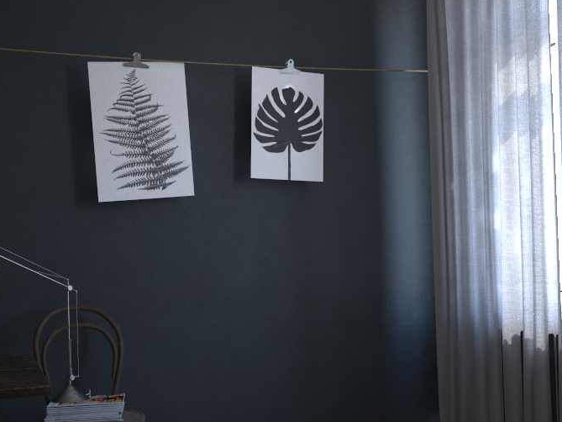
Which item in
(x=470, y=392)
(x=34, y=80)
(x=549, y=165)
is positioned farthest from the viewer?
(x=470, y=392)

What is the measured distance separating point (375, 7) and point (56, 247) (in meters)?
2.19

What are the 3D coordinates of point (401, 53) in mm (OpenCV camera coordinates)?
(687, -891, 4296)

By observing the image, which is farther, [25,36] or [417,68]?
[417,68]

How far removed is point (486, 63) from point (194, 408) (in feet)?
7.29

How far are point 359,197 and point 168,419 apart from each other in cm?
156

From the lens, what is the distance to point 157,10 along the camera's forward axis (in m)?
3.78

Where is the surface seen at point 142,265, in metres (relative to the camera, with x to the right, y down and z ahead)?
(-0.68, 0.27, 3.64)

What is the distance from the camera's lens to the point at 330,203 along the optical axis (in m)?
4.05

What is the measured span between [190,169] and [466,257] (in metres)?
1.48

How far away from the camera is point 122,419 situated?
3.05 metres

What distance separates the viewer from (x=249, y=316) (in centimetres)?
383

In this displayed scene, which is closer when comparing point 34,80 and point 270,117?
point 34,80

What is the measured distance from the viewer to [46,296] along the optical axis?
11.4ft

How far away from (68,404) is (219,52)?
191 centimetres

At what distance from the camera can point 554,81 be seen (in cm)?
379

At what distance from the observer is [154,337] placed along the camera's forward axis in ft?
11.9

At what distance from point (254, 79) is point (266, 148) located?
35 cm

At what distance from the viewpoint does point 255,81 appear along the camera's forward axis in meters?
3.83

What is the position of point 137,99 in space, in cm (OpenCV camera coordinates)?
(-69, -53, 361)

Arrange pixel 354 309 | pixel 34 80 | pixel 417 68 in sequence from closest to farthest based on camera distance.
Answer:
pixel 34 80, pixel 354 309, pixel 417 68

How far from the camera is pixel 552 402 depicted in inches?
127

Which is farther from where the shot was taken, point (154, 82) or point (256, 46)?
point (256, 46)
